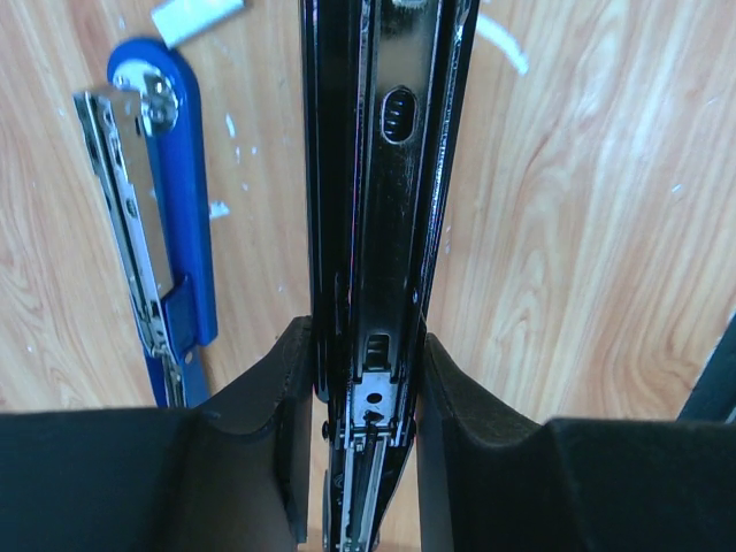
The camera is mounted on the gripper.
Along the camera's viewing axis, the surface at (x=455, y=100) is nine centimetres out.
Between the long glossy black metal stapler near (x=385, y=173) and the surface at (x=514, y=143), the distance is nine centimetres.
The straight-line distance between the surface at (x=667, y=510) and the surface at (x=649, y=62) is fifteen centimetres.
Straight-line distance, the surface at (x=455, y=100) to the blue plastic stapler near (x=173, y=230): sixteen centimetres.
